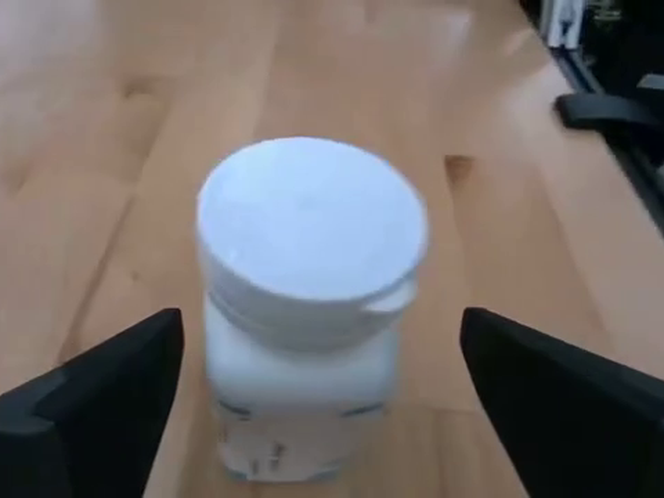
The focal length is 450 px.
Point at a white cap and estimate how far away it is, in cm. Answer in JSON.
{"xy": [314, 228], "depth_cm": 6.8}
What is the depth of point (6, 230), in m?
0.173
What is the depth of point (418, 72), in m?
0.271
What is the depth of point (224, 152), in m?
0.211
